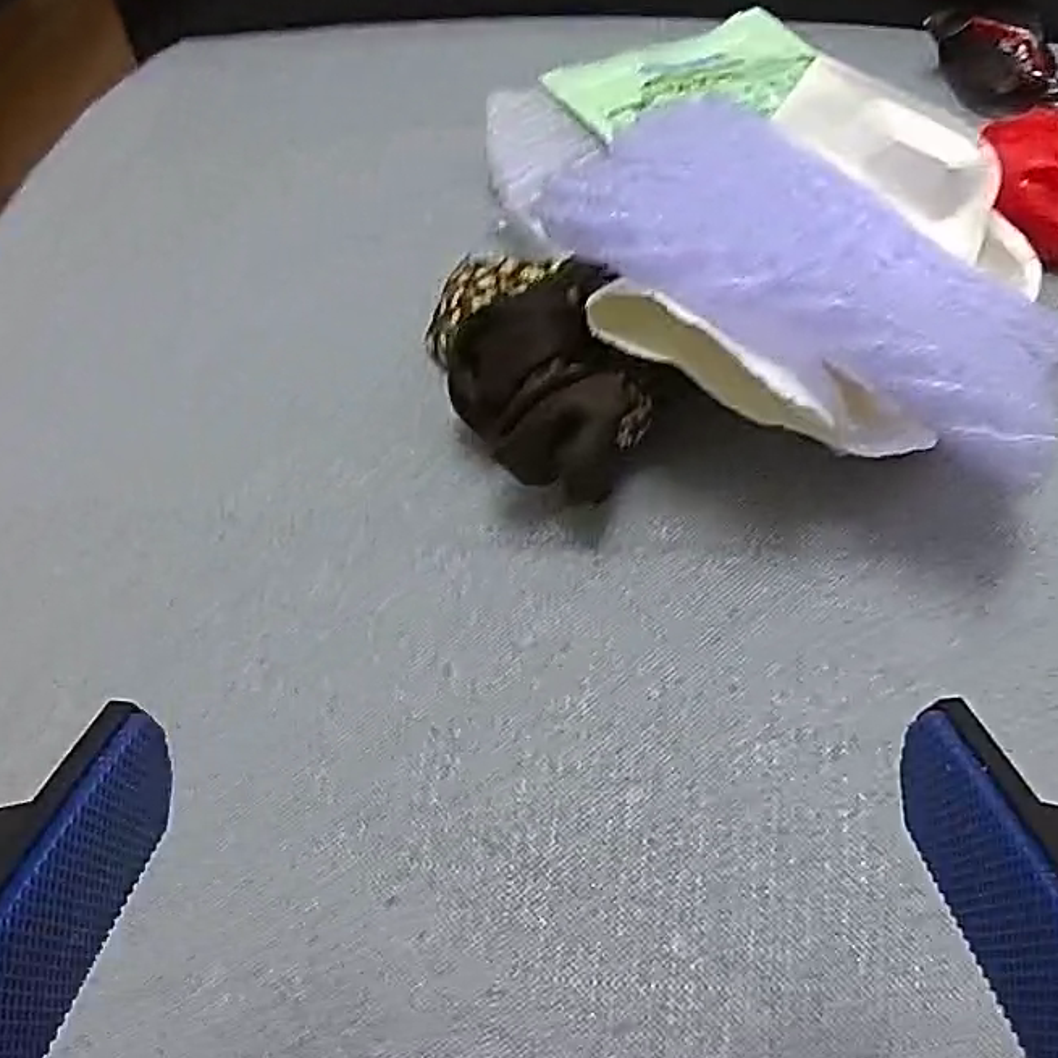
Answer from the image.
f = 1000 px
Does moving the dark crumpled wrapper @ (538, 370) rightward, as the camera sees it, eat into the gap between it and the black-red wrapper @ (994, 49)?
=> yes
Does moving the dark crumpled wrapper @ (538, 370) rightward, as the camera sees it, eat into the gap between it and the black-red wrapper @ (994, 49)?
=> yes
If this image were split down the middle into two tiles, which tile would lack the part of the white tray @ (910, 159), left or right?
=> left
